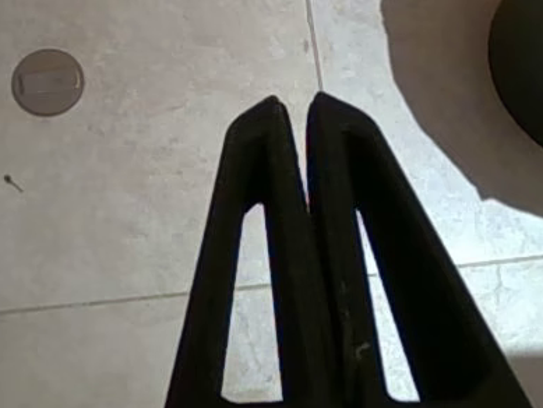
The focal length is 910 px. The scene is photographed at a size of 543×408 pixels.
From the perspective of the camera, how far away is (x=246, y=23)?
0.751m

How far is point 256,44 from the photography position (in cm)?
74.4

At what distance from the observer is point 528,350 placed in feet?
2.256

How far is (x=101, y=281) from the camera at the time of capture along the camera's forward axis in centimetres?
68.2

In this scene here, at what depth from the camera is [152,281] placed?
2.244 ft

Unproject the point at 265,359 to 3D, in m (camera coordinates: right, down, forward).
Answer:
(-0.007, 0.113, 0.673)

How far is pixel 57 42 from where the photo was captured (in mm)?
740

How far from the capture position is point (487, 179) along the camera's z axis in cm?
71.3

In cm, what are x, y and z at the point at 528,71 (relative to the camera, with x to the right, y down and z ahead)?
(18.7, -9.8, 68.6)

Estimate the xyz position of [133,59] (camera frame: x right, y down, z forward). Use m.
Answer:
(-0.116, -0.119, 0.737)

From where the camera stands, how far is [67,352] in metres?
0.666

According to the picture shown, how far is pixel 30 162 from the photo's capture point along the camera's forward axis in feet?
2.317
